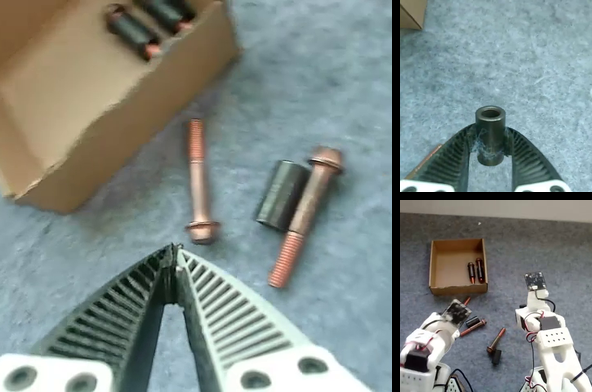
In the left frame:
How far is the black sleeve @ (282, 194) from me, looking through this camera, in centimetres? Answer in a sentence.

The distance from the camera to the black sleeve @ (282, 194) is 18.3 centimetres.

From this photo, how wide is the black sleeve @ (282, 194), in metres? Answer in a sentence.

For the black sleeve @ (282, 194), the width is 0.017 metres.

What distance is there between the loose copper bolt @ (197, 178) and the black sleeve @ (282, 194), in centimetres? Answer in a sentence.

In the real scene, the loose copper bolt @ (197, 178) and the black sleeve @ (282, 194) are separated by 4.8 centimetres, point to point.

